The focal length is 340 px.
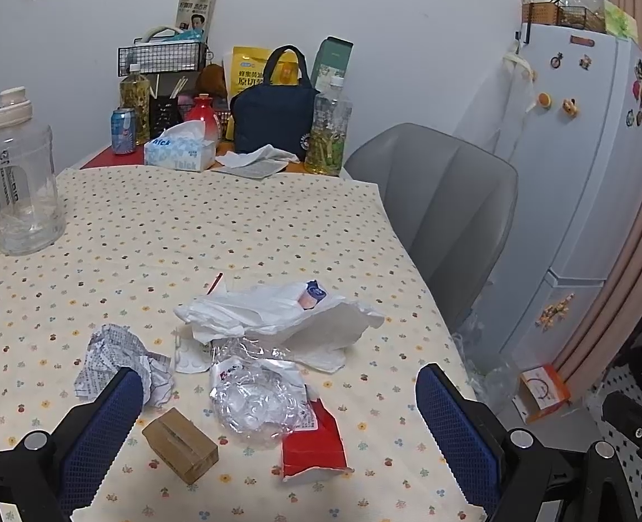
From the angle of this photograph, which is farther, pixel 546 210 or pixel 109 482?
pixel 546 210

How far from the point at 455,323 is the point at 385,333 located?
422 millimetres

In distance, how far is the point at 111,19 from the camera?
75.0cm

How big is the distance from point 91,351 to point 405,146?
2.796 feet

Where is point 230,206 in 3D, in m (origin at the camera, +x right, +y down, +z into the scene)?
(-0.150, -0.092, 0.552)

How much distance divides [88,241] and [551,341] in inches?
61.54

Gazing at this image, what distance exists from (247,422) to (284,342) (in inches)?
2.76

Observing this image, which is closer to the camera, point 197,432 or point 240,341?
point 197,432

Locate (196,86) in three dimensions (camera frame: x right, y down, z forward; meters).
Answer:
(-0.365, -0.542, 0.900)

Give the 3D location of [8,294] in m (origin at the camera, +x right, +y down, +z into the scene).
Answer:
(-0.364, 0.036, 0.274)

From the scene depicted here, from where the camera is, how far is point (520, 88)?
1.016 meters

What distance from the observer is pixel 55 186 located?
0.368 metres

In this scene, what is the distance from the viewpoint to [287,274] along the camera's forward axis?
419 millimetres

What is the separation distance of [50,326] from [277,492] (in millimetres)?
271

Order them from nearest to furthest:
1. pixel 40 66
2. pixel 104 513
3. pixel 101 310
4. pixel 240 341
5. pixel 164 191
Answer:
pixel 104 513 < pixel 240 341 < pixel 101 310 < pixel 164 191 < pixel 40 66

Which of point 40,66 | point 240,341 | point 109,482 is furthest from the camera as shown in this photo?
point 40,66

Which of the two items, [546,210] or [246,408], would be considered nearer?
[246,408]

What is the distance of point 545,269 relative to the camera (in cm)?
100.6

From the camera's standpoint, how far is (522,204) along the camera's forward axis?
110.5 cm

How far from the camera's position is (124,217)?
18.16 inches

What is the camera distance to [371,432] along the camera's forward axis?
25.6cm

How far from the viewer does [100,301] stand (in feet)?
1.016

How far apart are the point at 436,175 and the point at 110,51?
1084 millimetres
